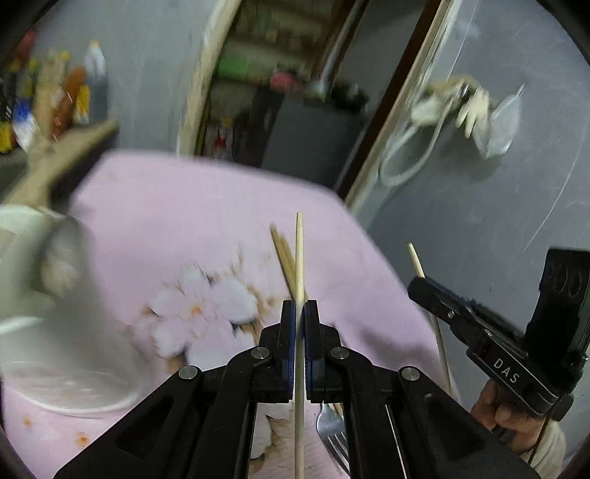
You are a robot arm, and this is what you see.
(1) Identify the one closer to the camera: the pink cloth at <205, 219> or the surface at <358, 108>.
Solution: the pink cloth at <205, 219>
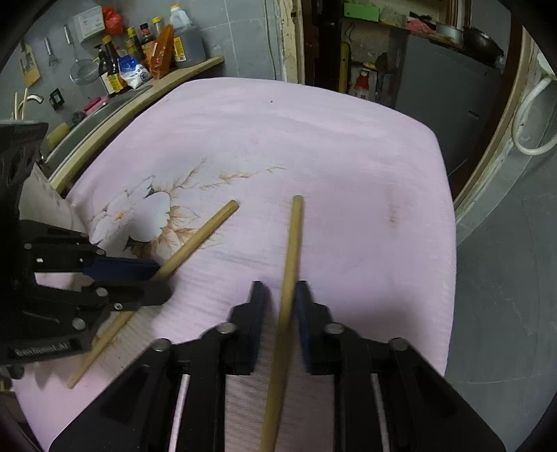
(2) Identify the one closer to the camera: the surface at <263, 367> or the surface at <422, 221>.
Solution: the surface at <263, 367>
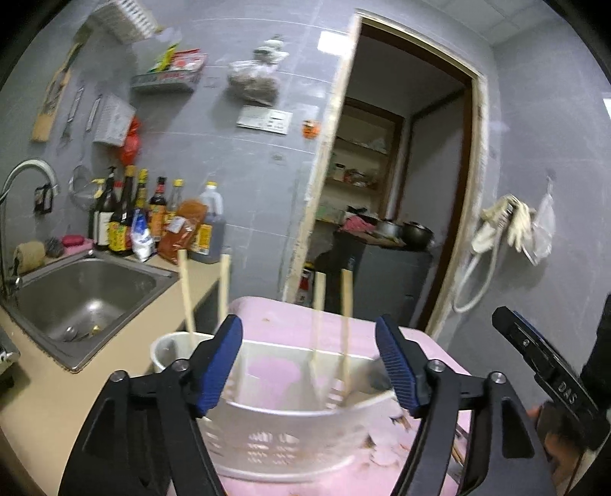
(3) Identify the one closer to the camera: the surface at <144, 342> or the white holder at <283, 427>.
Solution: the white holder at <283, 427>
